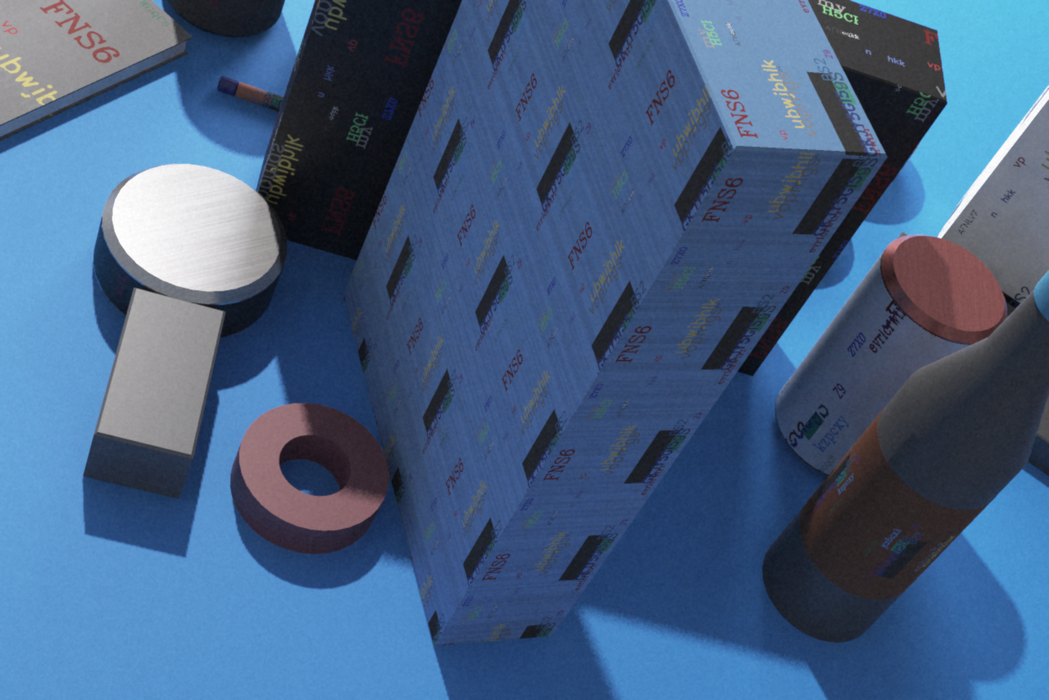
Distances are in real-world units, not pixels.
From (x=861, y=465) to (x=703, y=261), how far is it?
224 millimetres

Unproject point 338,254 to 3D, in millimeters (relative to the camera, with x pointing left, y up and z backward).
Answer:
(92, 47, -858)

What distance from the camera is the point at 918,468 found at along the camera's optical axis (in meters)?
0.721

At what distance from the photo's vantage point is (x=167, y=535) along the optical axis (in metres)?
0.729

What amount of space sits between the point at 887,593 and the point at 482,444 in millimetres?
214

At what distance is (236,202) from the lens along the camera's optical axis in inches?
31.89

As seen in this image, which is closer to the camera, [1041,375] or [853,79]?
[1041,375]

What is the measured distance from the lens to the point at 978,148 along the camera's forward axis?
1.102m

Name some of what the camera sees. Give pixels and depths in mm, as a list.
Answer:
- block (156, 394): 730 mm

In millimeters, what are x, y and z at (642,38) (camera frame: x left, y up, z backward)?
(-39, 102, -568)

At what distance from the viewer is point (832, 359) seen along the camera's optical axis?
2.754ft

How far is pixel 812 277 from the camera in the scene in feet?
2.777

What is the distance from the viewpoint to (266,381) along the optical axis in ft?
2.612

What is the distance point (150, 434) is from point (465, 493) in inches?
5.25

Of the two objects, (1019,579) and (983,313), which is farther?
(1019,579)

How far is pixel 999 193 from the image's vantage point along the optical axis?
0.955 metres

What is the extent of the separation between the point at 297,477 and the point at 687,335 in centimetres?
24.3

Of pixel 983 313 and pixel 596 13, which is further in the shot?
pixel 983 313
